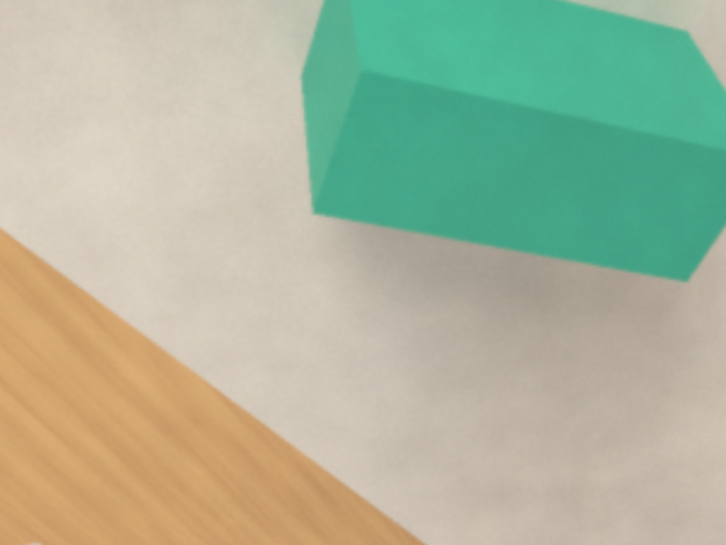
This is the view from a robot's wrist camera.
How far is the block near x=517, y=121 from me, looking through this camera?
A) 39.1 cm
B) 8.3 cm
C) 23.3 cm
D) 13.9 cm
D)
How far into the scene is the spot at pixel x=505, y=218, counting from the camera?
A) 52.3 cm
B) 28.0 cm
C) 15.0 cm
C)
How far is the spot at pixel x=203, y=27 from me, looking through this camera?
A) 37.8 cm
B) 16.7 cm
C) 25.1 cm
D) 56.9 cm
B)
